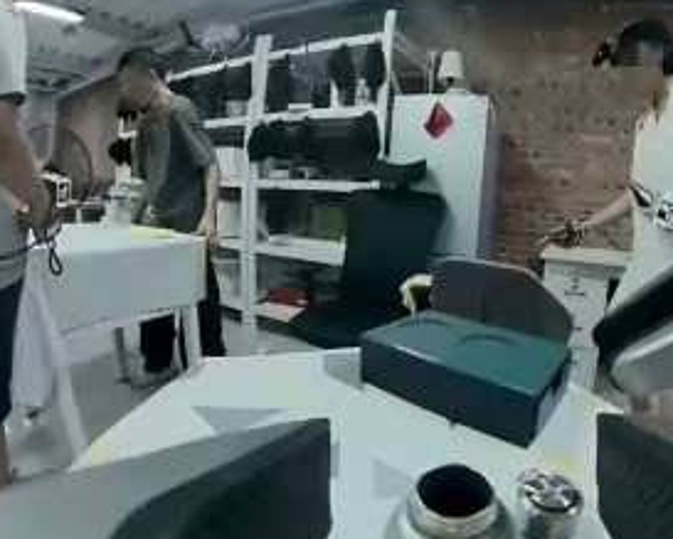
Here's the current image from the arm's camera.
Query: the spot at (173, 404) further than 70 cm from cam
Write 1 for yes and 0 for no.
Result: 0
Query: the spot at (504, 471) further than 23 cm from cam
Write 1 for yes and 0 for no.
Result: 1
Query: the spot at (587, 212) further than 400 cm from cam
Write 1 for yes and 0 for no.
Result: 0
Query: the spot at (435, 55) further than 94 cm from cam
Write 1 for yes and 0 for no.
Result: 1
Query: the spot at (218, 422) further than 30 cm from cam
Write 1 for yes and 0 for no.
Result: 1
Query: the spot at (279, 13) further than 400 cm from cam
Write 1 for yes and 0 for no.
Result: 0
